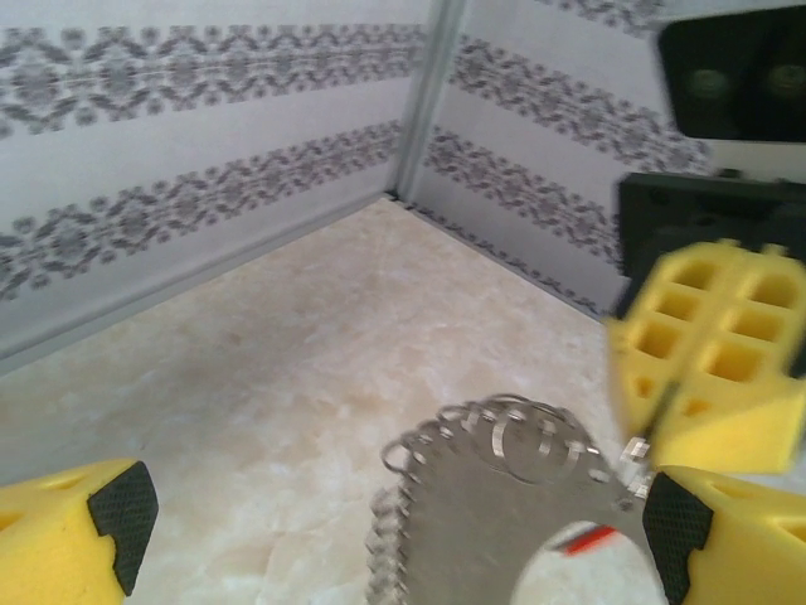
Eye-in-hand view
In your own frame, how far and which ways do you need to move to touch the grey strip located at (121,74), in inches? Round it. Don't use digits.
Left by nine inches; up by three inches; forward by fourteen inches.

